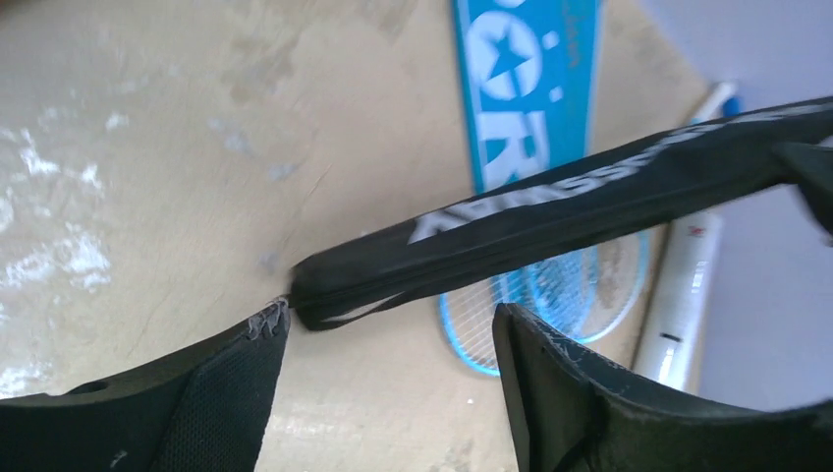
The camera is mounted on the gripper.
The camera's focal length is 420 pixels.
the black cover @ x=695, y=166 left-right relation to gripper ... right
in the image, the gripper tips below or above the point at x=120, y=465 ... above
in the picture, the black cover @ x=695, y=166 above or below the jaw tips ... above
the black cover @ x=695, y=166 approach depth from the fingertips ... 20.2 cm
